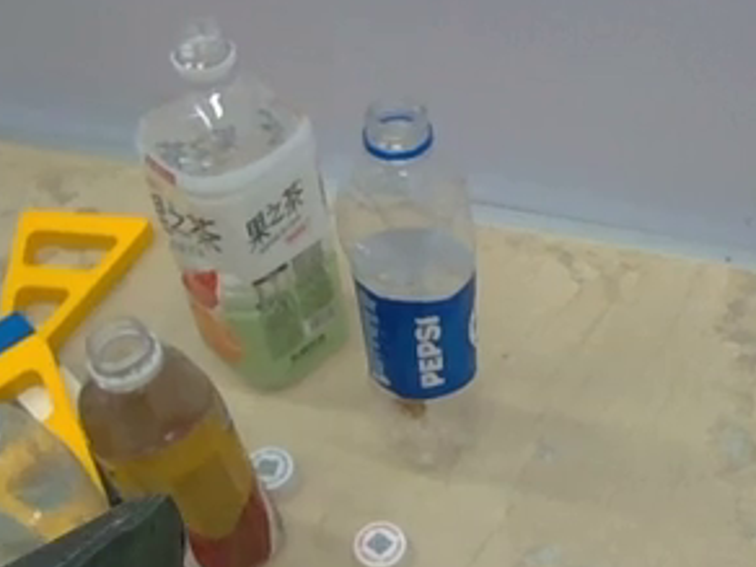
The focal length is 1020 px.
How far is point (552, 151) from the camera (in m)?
0.71
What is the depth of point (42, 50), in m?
0.76
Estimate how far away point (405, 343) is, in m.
0.51
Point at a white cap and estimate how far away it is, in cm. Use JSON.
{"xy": [381, 544], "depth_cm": 55.9}
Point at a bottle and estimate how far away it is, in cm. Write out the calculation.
Pixel: (231, 159)
Edges: (162, 223), (318, 185)
Apparent size = √((318 - 162)² + (223 - 185)²) = 161 px
Actual size ≈ 8.6 cm
Distance from the camera = focal length × actual size / apparent size = 1020 × 8.6 / 161 = 54.5 cm
